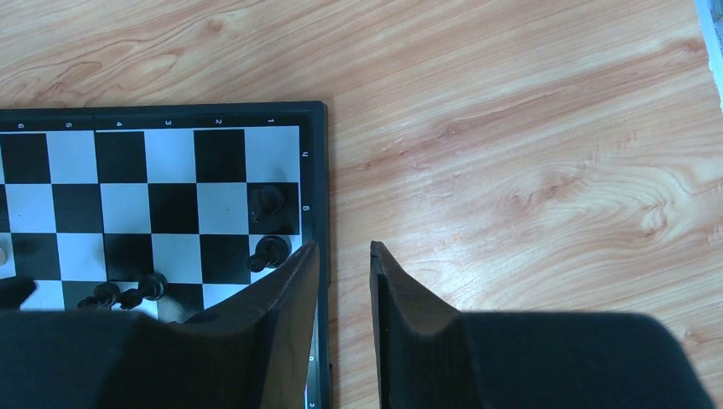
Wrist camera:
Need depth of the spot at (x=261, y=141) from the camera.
215 mm
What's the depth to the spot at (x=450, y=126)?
221 mm
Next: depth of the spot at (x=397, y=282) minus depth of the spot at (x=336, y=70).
-125 mm
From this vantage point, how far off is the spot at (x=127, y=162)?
224 mm
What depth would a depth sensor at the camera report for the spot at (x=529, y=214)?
224 mm
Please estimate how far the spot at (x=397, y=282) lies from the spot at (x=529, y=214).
157 mm
